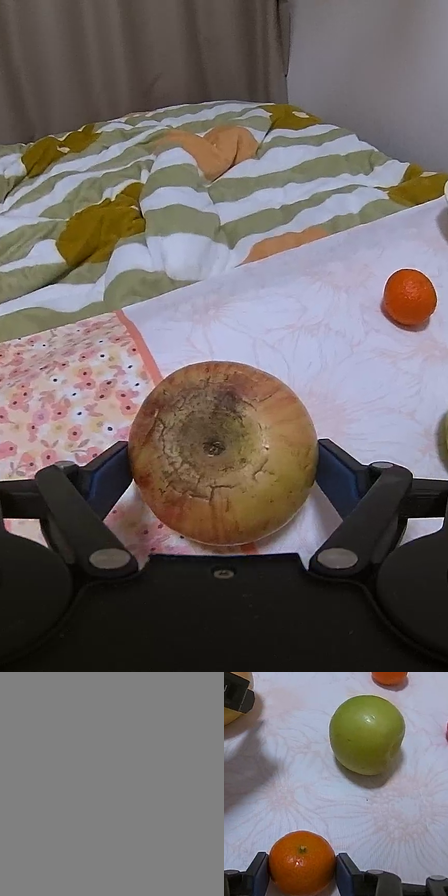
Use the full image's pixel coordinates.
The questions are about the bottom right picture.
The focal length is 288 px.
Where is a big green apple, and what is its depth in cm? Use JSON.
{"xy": [366, 734], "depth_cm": 16.7}
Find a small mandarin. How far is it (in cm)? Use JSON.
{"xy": [301, 868], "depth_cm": 12.7}
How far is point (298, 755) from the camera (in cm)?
21.5
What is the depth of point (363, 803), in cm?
18.9
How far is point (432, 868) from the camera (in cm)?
16.1
